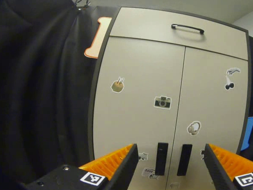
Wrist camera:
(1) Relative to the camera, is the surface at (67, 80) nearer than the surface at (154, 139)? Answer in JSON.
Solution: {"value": false}
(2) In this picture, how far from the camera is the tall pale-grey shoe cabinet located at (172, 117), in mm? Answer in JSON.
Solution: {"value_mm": 367}
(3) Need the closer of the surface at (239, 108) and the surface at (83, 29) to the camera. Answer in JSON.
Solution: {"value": "surface at (239, 108)"}
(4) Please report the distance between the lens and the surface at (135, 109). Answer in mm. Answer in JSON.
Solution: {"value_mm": 383}
